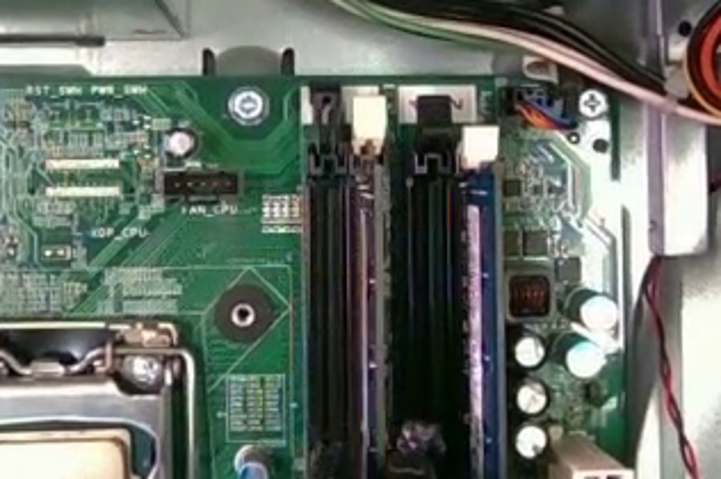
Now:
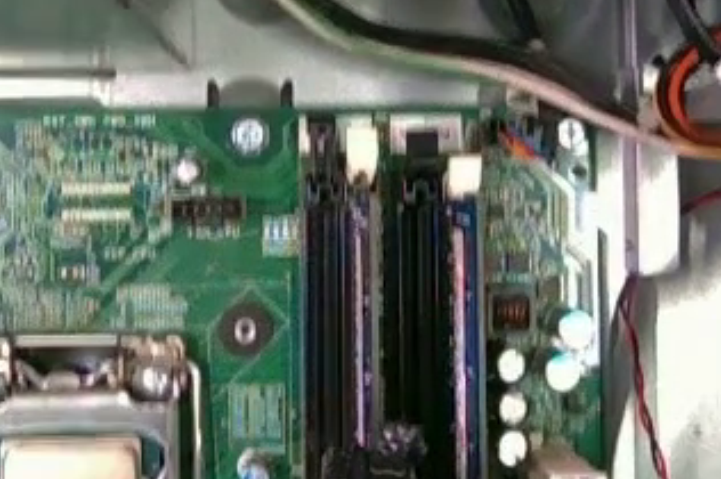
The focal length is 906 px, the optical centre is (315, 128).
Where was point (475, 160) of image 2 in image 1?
[491, 131]
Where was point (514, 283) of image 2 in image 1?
[532, 264]
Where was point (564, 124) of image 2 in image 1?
[585, 95]
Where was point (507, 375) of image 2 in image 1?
[525, 362]
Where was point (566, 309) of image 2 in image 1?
[588, 292]
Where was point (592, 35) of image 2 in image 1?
[613, 1]
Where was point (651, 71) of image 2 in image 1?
[677, 38]
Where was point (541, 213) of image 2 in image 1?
[561, 189]
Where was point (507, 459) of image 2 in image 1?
[525, 452]
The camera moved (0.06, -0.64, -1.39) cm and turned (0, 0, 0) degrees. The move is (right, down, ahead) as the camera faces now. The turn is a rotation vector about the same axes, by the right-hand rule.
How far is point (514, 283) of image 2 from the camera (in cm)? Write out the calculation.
Same point in image 1: (532, 264)
Lens distortion: small
Without the rotation = (532, 264) rotated by (0, 0, 0) degrees = (532, 264)
Shift in y = 264 - 283 = -19 px
Pixels from centre = 264 - 128 = 136 px
Depth = (focal length * move down - pixels from centre * move ahead) / shift = (906 * (-0.64) - 136 * (-1.39)) / (-19) = (-579.84 - (-189.04)) / (-19) = -390.8 / (-19) = 20.6 cm
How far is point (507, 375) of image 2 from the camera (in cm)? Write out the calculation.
Same point in image 1: (525, 362)
Lens distortion: small
Without the rotation = (525, 362) rotated by (0, 0, 0) degrees = (525, 362)
Shift in x = 525 - 507 = 18 px
Pixels from centre = 525 - 315 = 210 px
Depth = (focal length * move right - pixels from centre * move ahead) / shift = (906 * 0.06 - 210 * (-1.39)) / 18 = (54.36 - (-291.9)) / 18 = 346.26 / 18 = 19.2 cm
